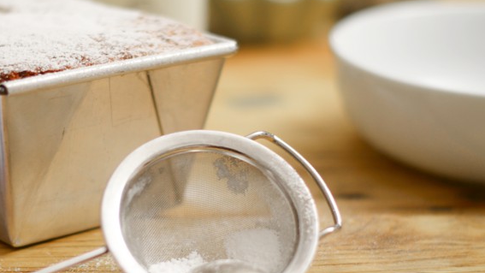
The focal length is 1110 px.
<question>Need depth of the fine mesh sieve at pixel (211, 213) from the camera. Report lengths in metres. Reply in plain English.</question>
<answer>From the viewpoint of this photo, the fine mesh sieve at pixel (211, 213) is 0.416 m away.</answer>
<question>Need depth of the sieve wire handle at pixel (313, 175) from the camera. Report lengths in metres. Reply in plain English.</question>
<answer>From the viewpoint of this photo, the sieve wire handle at pixel (313, 175) is 0.409 m away.</answer>
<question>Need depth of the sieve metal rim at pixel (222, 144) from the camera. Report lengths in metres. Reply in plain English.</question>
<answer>From the viewpoint of this photo, the sieve metal rim at pixel (222, 144) is 0.410 m away.</answer>
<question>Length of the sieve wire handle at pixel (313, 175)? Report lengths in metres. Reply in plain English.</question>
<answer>The estimate for the length of the sieve wire handle at pixel (313, 175) is 0.045 m.</answer>
